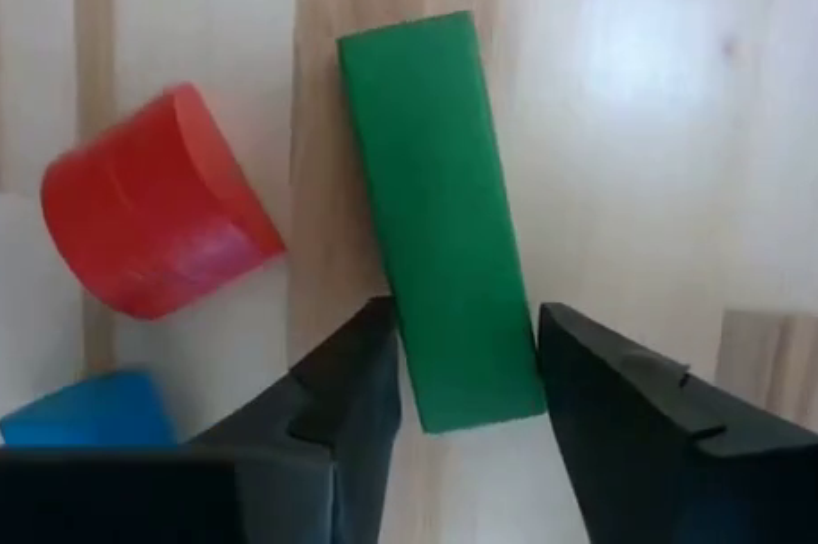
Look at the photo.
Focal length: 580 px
Prompt: If the red cylinder at (156, 199) were pushed toward the right edge of the photo, would it get horizontally farther from the green bar?
Response: no

Prompt: Viewed in portrait after a clockwise quarter-turn, does the blue block at (85, 410) lie toward the top or bottom?
Response: top

Prompt: To move the view from the green bar over to the blue block at (85, 410), should the frame pan right or left?
Response: left

Prompt: Scanning upward from the bottom edge of the image, which of the blue block at (85, 410) or the red cylinder at (156, 199) do you hit last?
Response: the red cylinder

Prompt: To look directly at the red cylinder at (156, 199), should a person facing the camera head-on turn right or left?
Response: right

